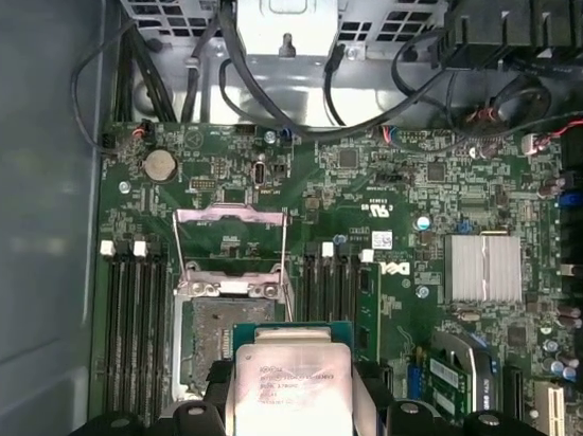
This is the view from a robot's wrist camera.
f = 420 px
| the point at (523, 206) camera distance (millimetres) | 282 |
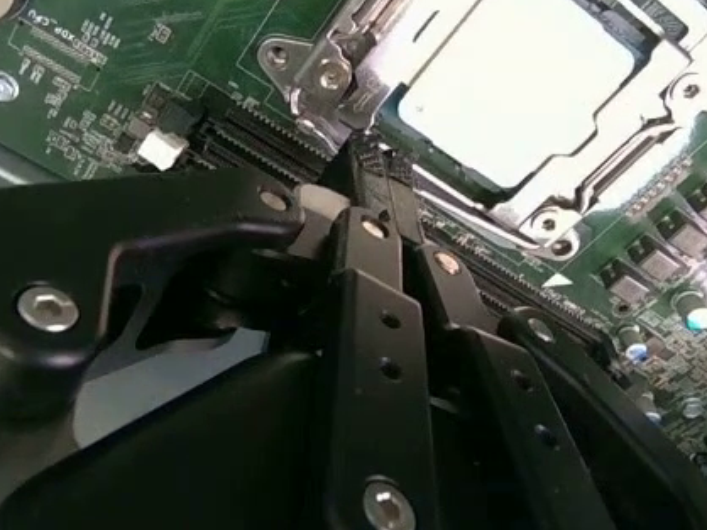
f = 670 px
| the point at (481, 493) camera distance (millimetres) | 82 |
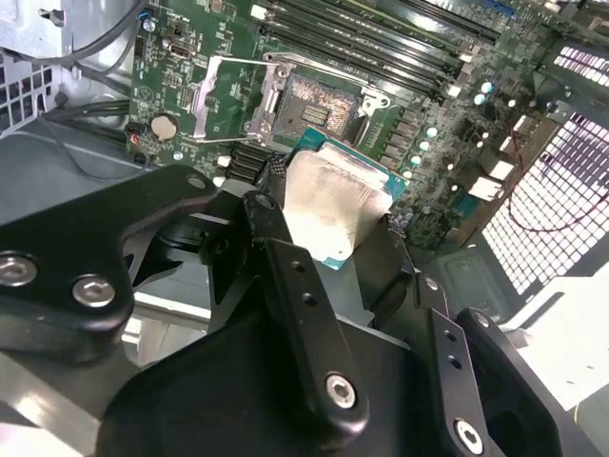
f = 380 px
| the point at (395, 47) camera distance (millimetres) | 269 |
